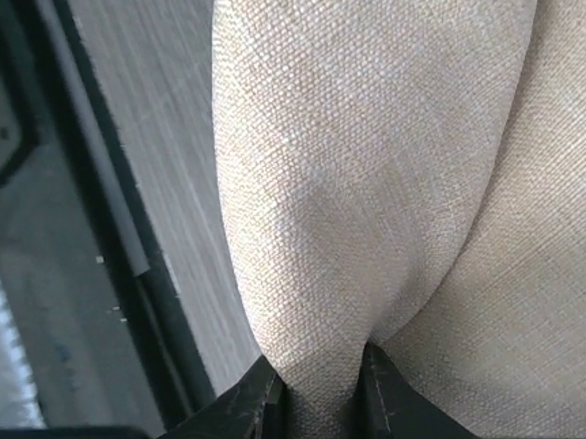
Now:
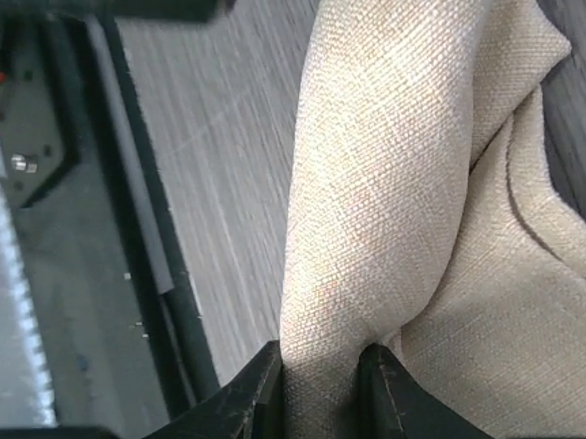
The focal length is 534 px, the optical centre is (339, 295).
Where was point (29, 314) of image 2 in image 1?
[3, 307]
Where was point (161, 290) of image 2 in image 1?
[136, 272]
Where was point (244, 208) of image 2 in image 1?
[214, 179]
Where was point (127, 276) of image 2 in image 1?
[99, 260]
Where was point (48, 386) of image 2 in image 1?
[29, 380]
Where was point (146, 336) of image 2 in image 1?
[124, 320]
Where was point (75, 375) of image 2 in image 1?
[56, 366]
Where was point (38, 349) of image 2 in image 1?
[16, 343]
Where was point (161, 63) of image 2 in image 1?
[114, 29]
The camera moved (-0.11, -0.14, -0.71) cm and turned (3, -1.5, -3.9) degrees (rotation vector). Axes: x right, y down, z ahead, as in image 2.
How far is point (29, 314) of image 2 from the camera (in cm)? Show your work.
Match in image 1: (3, 307)
Lens distortion: small
Corrected for the turn = (3, 307) rotated by (-3, 1.5, 3.9) degrees = (21, 312)
Parallax in x = 21 - 29 = -8 px, too small to triangulate
Estimated depth ≈ 30.8 cm
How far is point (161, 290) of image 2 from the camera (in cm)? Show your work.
Match in image 1: (136, 272)
Lens distortion: small
Corrected for the turn = (136, 272) rotated by (-3, 1.5, 3.9) degrees = (153, 287)
Parallax in x = 153 - 161 = -8 px, too small to triangulate
Estimated depth ≈ 24.8 cm
